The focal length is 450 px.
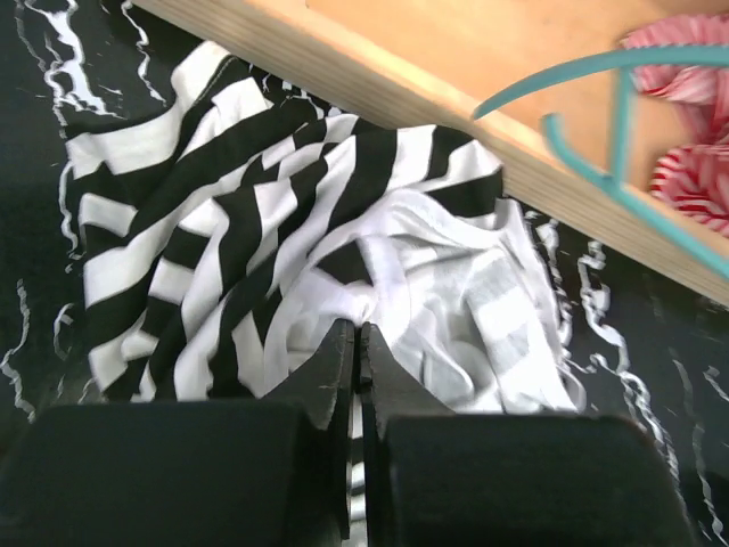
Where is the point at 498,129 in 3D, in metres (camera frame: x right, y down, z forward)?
(0.076, -0.086, 0.256)

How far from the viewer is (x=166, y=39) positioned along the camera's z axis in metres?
0.26

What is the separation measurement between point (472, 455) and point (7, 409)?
26.5 cm

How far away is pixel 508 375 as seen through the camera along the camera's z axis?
24.6cm

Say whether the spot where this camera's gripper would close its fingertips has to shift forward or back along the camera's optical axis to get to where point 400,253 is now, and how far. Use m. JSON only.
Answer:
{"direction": "forward", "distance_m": 0.073}

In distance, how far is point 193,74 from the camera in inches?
9.47

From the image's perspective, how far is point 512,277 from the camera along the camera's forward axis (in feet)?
0.79

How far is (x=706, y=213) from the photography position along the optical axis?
1.053 ft

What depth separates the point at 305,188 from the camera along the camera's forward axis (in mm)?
202

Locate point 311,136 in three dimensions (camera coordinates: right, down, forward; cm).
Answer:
(-2.9, -7.6, 23.9)

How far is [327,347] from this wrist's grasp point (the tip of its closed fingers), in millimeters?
32

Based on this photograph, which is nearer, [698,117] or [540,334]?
[540,334]

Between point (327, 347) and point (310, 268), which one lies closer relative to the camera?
point (327, 347)

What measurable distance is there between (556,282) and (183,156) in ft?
0.83

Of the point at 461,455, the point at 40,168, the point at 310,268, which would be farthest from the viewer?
the point at 40,168

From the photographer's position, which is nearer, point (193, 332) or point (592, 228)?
point (193, 332)

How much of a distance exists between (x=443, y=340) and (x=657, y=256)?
0.633 ft

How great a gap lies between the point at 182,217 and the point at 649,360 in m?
0.34

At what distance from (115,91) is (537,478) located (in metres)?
0.29

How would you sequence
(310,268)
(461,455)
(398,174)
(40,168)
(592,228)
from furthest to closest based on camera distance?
(592,228) → (40,168) → (398,174) → (310,268) → (461,455)

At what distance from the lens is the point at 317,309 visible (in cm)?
16.6

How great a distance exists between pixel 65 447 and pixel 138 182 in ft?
0.69

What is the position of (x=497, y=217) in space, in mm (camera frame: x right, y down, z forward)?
(72, -33, 243)

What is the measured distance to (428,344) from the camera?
235 mm

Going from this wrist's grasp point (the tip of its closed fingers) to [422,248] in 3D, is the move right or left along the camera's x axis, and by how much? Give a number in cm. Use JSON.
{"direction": "right", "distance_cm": 3.0}

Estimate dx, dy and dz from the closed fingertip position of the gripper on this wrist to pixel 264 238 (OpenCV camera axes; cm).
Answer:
(-4.4, -3.7, 5.2)

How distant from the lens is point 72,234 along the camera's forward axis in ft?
0.77
